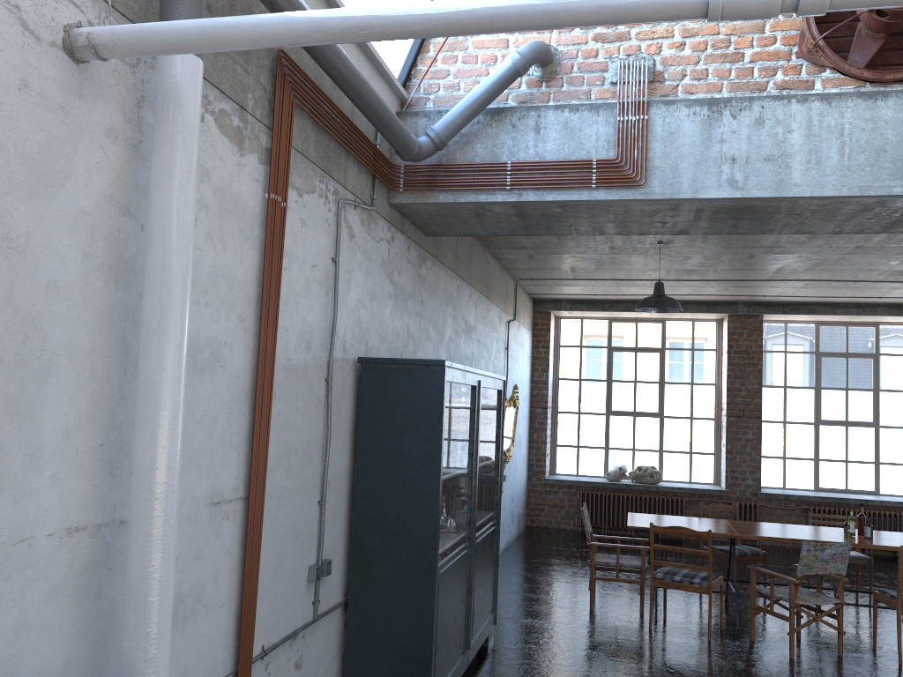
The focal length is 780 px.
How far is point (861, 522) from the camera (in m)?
7.75
